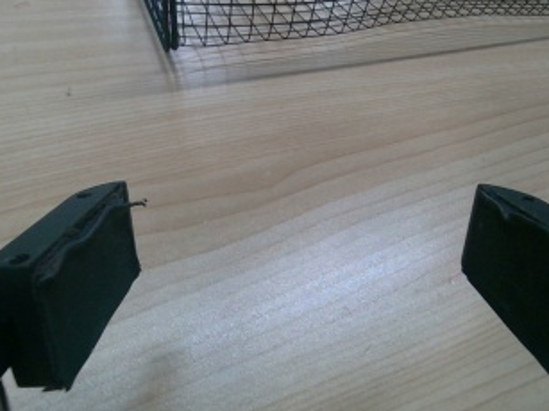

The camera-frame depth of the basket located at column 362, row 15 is 278mm.
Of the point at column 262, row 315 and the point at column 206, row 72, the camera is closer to the point at column 262, row 315.
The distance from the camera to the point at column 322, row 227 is 168mm.
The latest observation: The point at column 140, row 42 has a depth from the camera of 228mm.
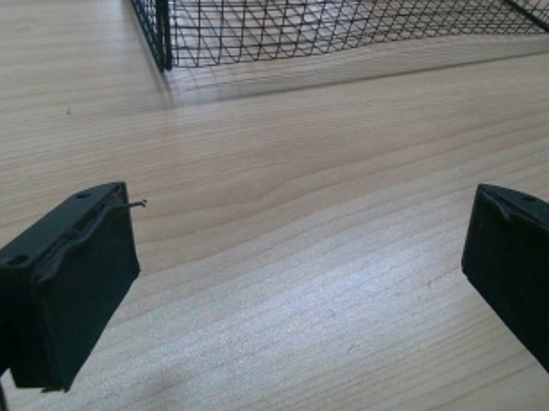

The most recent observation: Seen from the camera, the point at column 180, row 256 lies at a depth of 165mm.
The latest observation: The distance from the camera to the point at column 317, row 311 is 157mm.
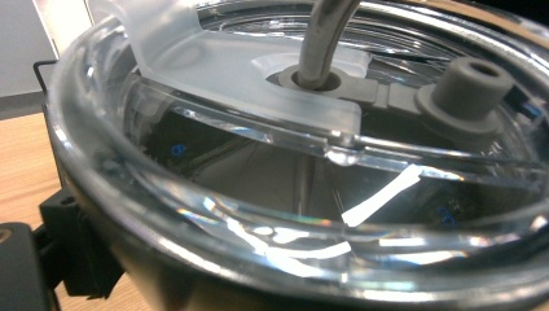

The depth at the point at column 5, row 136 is 358mm.
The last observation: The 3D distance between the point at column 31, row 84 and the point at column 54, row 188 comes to 1545mm.
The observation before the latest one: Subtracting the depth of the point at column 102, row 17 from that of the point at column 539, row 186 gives -50mm.
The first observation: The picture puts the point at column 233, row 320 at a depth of 140mm.
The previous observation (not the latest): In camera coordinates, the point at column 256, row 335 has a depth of 148mm.
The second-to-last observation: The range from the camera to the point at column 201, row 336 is 145mm.
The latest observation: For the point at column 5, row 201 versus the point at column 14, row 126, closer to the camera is the point at column 5, row 201.
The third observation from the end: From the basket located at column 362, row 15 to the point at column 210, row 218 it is 204mm.
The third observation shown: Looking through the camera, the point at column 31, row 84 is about 1417mm away.
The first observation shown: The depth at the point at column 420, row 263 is 163mm.
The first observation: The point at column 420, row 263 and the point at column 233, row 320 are 82mm apart.
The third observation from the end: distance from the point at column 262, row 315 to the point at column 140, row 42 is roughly 177mm
